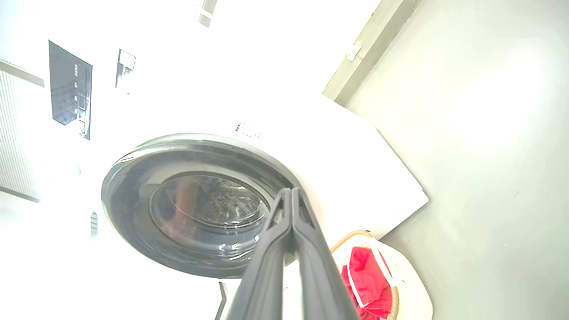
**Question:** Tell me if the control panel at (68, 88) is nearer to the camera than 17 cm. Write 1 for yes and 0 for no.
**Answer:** 0

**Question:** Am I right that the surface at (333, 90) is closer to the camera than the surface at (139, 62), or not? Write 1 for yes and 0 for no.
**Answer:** 0

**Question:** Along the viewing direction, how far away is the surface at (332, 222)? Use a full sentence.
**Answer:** By my estimate, the surface at (332, 222) is 55.2 cm from the camera.

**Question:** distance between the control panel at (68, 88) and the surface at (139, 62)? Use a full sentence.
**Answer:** distance from the control panel at (68, 88) to the surface at (139, 62) is roughly 14.5 cm

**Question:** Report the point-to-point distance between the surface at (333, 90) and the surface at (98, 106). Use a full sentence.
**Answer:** The surface at (98, 106) lies at a distance from the surface at (333, 90) of about 110.2 cm.

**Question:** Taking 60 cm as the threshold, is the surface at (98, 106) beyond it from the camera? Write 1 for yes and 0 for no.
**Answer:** 0

